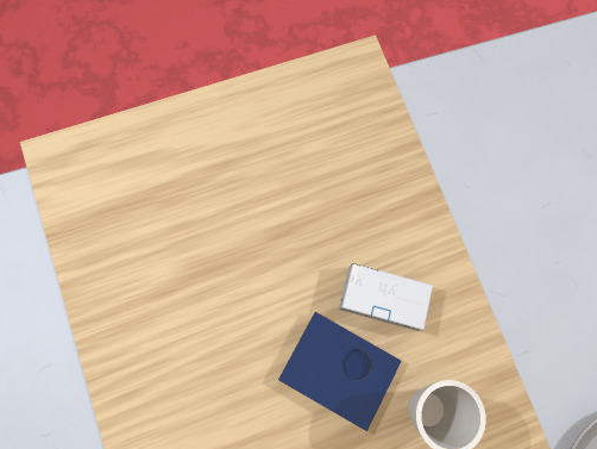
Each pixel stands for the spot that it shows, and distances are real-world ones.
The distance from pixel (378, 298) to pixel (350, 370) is 2.7 inches.
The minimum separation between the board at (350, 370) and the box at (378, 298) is 0.5 inches.
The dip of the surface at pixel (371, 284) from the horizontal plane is 0°.
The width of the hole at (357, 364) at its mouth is 1.1 inches.
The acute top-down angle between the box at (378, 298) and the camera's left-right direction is 15°.
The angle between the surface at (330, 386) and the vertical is 90°.
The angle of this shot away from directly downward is 12°.
